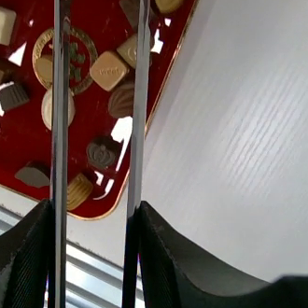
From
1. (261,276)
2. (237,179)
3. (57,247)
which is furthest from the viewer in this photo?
(261,276)

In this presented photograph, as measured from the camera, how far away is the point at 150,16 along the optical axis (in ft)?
0.883

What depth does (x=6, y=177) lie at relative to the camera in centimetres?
30.9

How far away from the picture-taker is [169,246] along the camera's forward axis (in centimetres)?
9.6

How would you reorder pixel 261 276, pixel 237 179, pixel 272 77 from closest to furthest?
1. pixel 272 77
2. pixel 237 179
3. pixel 261 276

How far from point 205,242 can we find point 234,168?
2.88 inches

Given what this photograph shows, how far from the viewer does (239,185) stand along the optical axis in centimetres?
31.2

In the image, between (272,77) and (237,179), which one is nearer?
(272,77)

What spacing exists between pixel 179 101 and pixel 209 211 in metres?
0.098

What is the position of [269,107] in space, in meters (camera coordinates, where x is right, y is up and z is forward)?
(0.086, 0.035, 0.291)

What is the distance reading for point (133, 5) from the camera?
26.0cm

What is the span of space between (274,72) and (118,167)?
0.455 feet

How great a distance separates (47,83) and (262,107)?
0.551 ft

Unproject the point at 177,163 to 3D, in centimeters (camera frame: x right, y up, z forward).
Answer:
(1.9, -0.7, 30.9)

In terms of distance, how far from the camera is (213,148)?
11.96 inches

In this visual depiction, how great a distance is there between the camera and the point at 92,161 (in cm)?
29.5

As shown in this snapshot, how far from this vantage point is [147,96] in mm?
283

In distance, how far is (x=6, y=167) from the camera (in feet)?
1.031

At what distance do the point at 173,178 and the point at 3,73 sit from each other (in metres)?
0.162

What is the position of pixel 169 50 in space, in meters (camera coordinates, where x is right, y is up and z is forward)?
(0.011, 0.075, 0.272)

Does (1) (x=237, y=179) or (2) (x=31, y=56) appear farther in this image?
(1) (x=237, y=179)

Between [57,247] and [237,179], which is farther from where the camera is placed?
[237,179]

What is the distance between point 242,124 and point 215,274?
231 millimetres
